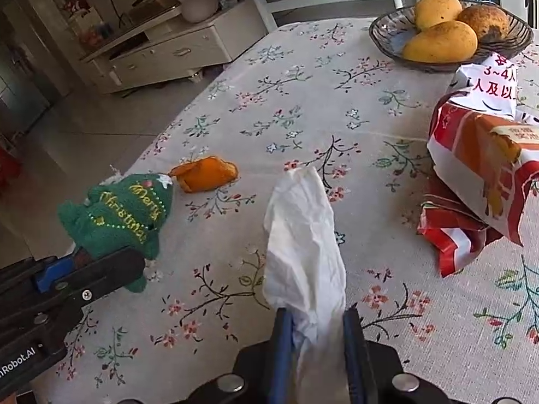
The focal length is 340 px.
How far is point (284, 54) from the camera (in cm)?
32.6
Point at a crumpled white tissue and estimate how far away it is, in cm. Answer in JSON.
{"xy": [304, 243], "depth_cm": 11.7}
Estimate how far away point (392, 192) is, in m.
0.178
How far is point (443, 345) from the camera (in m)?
0.125
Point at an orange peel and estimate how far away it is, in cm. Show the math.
Position in the image: (205, 172)
Opposite edges: (198, 158), (210, 191)
Apparent size = √((210 - 198)² + (191 - 158)²) = 35 px
True size ≈ 2.4 cm
Depth = focal length × true size / apparent size = 340 × 2.4 / 35 = 23.3 cm
